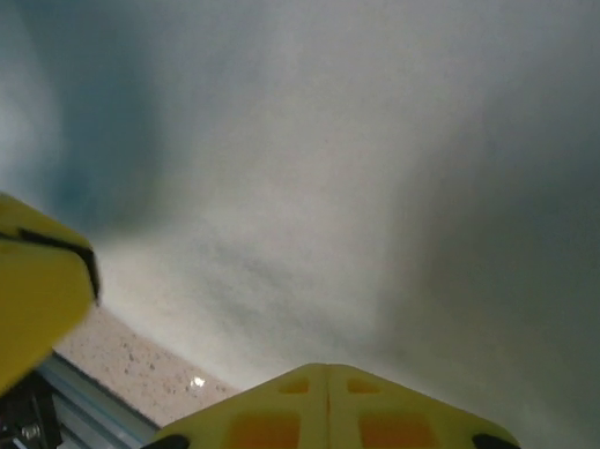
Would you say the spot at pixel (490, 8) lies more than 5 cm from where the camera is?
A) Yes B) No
A
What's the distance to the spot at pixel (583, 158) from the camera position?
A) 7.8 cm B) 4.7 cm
A
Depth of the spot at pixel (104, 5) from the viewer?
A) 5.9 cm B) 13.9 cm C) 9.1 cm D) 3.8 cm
B
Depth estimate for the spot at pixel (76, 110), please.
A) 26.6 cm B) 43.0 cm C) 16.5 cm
C
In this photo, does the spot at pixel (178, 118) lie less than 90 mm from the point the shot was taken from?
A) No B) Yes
A
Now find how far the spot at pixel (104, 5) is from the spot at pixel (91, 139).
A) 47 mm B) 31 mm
A
